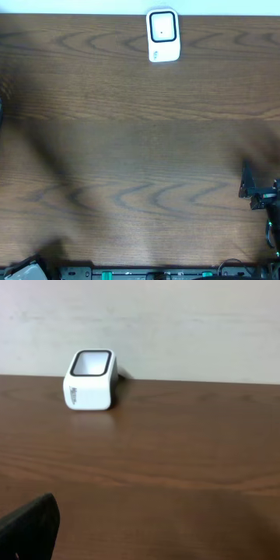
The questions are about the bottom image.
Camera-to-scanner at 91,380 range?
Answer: 18.8 in
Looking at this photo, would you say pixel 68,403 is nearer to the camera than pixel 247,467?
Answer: no
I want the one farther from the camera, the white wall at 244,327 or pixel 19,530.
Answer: the white wall at 244,327
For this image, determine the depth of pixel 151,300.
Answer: 20.5 in
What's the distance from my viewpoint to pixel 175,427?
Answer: 16.9 in
